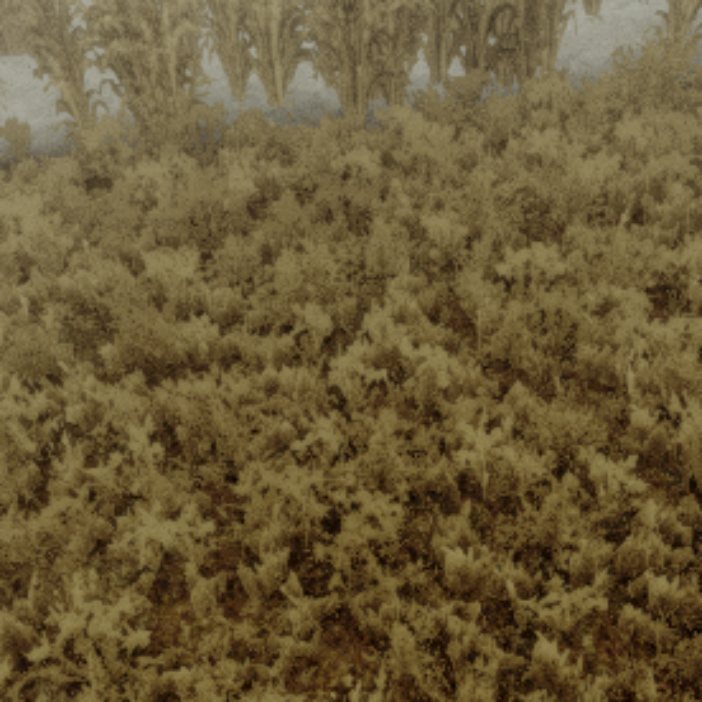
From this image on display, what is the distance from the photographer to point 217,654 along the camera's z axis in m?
4.72

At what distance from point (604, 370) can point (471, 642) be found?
235 cm

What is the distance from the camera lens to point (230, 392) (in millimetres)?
6036

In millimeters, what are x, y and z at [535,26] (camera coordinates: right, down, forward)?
(1953, -3510, 8890)

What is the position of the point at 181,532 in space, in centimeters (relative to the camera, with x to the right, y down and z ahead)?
(-105, 111, 494)

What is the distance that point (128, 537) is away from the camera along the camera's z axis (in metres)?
4.97

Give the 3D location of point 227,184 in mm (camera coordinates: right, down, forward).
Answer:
(-1168, -1554, 7444)

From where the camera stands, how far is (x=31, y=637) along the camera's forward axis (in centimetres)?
468

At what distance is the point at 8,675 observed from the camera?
430cm

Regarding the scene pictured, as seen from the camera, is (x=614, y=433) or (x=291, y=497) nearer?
(x=291, y=497)

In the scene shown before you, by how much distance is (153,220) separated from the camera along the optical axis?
25.3 feet

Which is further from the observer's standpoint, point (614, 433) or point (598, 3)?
point (598, 3)

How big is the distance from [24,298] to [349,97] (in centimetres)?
430

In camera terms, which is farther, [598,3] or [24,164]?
[598,3]

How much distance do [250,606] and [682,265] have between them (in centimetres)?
433

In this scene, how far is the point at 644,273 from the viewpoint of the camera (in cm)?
642

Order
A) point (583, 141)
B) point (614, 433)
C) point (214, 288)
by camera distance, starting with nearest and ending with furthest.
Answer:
1. point (614, 433)
2. point (214, 288)
3. point (583, 141)

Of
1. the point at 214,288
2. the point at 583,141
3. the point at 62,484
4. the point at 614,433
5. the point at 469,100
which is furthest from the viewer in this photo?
the point at 469,100

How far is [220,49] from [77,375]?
4.85m

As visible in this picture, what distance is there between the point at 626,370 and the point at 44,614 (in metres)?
4.27

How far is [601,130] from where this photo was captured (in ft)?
26.1

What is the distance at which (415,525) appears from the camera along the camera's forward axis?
5.31 meters

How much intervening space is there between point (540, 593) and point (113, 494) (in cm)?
286
